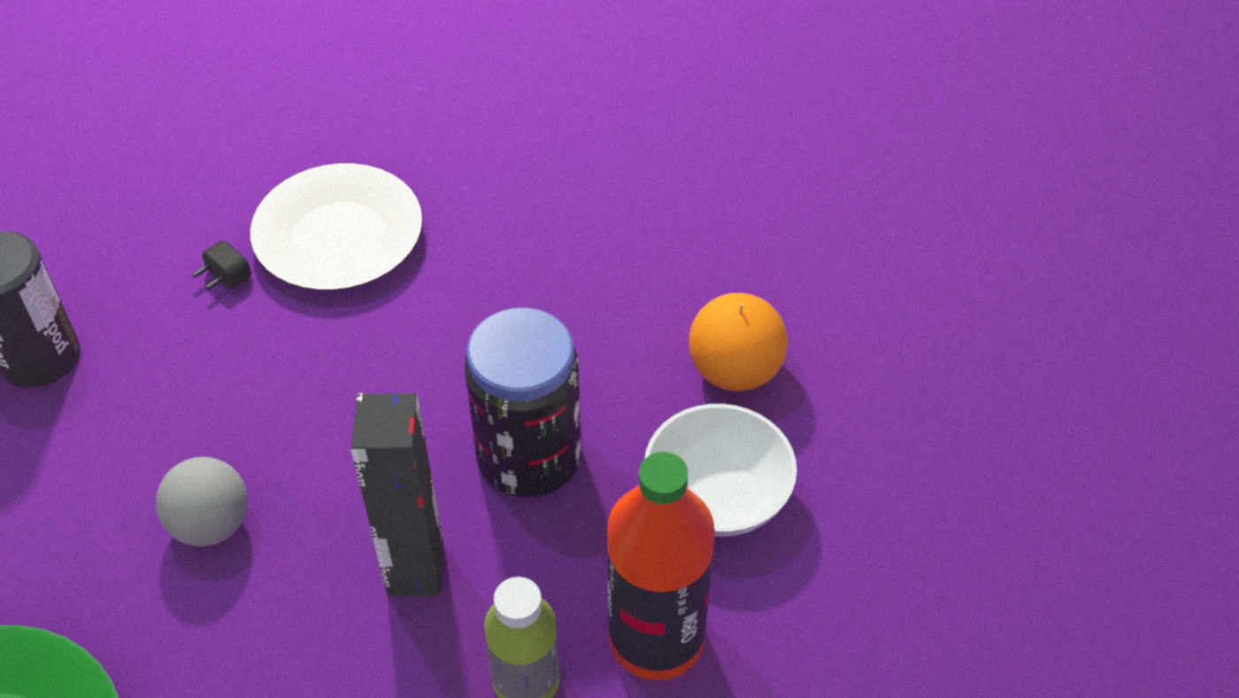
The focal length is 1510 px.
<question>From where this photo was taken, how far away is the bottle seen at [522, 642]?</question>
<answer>0.98 m</answer>
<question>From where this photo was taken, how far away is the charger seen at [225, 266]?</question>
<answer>1.27 m</answer>
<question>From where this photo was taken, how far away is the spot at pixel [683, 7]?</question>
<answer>1.52 m</answer>
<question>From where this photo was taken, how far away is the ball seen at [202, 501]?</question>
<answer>1.09 m</answer>
